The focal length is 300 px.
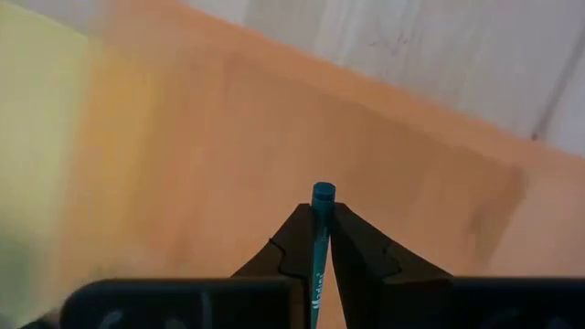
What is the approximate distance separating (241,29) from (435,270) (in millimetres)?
180

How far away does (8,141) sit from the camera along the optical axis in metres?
0.234

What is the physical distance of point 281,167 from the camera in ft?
0.657

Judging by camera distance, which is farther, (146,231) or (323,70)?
(146,231)

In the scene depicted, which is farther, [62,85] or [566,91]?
[62,85]

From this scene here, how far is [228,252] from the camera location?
0.218 metres

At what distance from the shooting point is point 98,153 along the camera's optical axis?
22.3cm

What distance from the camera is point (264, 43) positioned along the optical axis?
0.617 ft

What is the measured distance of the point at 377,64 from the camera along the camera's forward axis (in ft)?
0.586

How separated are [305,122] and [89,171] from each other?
0.173 m

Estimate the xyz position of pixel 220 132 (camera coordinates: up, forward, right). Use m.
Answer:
(0.024, 0.203, -0.051)

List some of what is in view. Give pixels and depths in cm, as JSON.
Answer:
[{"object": "thin teal stick", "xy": [320, 239], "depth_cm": 10.0}]

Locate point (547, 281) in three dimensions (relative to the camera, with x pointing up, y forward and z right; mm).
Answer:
(-14, 35, 30)

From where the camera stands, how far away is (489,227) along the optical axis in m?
0.183

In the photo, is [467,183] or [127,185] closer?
[467,183]

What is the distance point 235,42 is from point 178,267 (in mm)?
170

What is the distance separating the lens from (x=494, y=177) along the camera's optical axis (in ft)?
0.583
